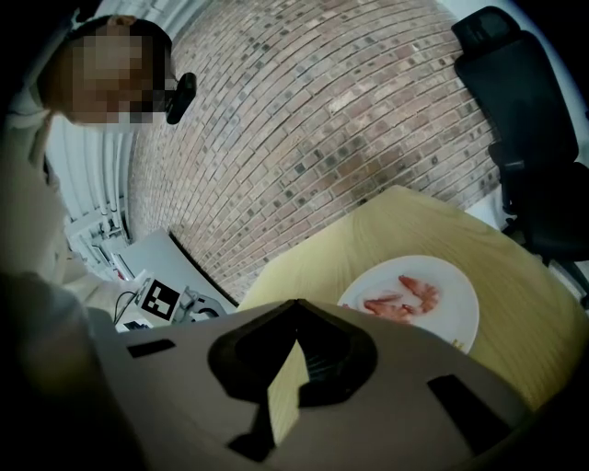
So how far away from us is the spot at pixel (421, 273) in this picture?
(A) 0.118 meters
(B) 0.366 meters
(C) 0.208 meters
A
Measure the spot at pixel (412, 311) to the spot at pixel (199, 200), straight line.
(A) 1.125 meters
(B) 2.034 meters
A
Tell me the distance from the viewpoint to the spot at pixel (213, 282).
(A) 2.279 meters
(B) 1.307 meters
B
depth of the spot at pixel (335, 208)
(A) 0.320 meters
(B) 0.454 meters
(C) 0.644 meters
C
